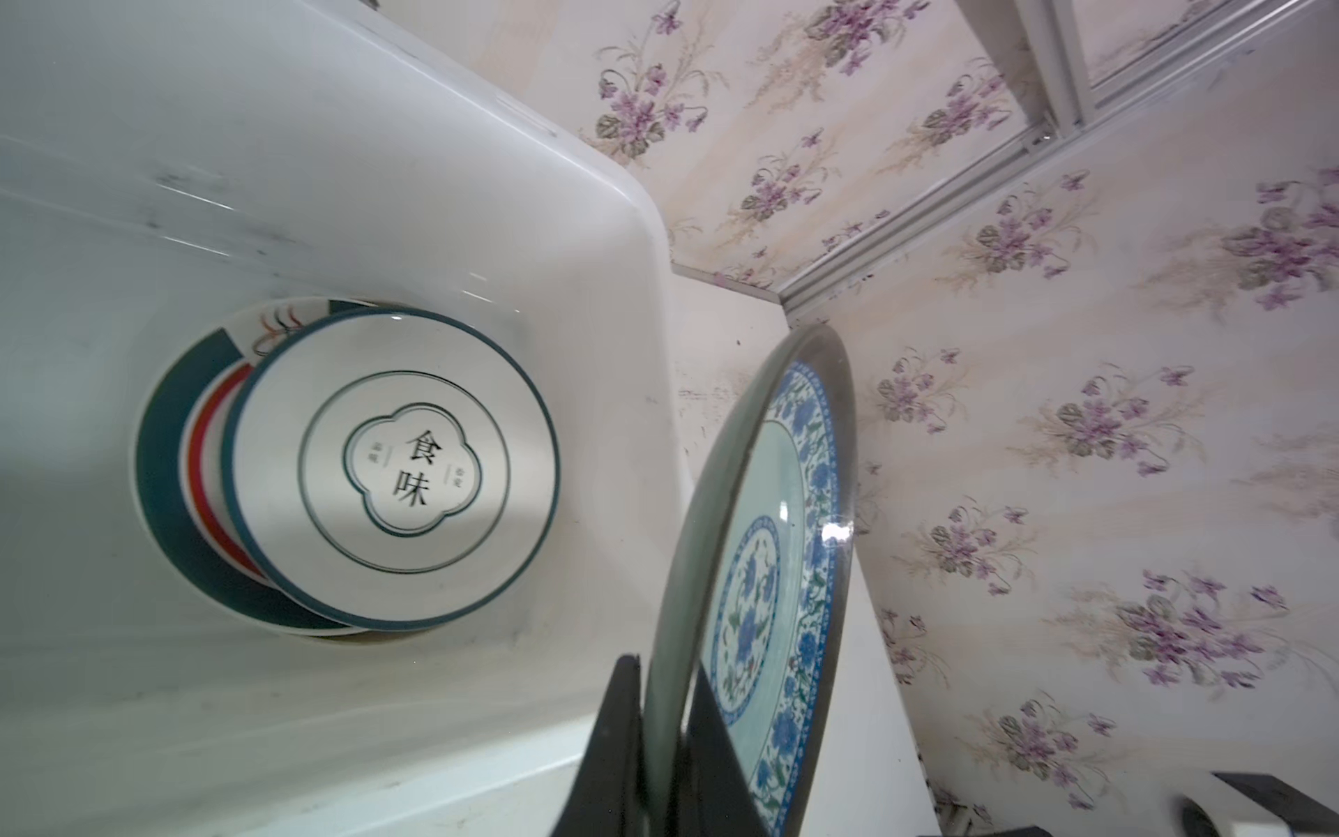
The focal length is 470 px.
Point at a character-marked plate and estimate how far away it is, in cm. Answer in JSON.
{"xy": [392, 446], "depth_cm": 29.0}
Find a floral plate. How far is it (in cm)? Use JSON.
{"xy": [769, 524], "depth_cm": 17.0}
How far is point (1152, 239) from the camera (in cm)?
51.6
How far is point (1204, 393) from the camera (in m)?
0.492
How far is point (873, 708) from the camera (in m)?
0.575
